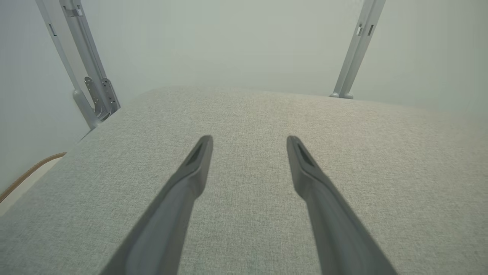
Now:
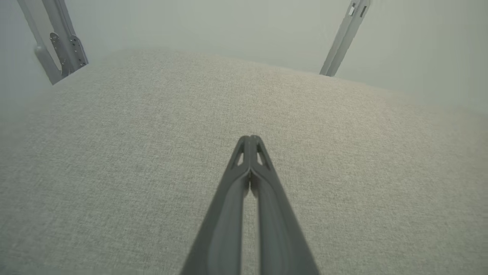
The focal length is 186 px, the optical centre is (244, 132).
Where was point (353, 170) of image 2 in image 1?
[373, 200]
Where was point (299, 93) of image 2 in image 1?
[314, 121]
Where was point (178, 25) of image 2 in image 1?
[195, 61]
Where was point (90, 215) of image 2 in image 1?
hidden
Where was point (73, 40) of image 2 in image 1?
[104, 82]
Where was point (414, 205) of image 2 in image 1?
[440, 234]
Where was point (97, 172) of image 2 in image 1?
[137, 215]
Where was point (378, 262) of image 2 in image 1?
out of view
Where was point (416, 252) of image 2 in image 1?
out of view
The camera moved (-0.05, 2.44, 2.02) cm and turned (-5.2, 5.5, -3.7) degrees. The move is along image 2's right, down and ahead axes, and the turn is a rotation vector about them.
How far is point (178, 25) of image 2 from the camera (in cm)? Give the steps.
Match in image 1: (195, 61)
Lens distortion: small
Without the rotation = (195, 61) rotated by (5.2, -5.5, 3.7) degrees = (179, 34)
Disparity in y = 34 - 25 = 9 px, too small to triangulate
Estimated depth ≈ 57.8 cm
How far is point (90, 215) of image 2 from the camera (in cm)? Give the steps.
Match in image 1: hidden, so can't triangulate
Estimated depth ≈ 14.0 cm
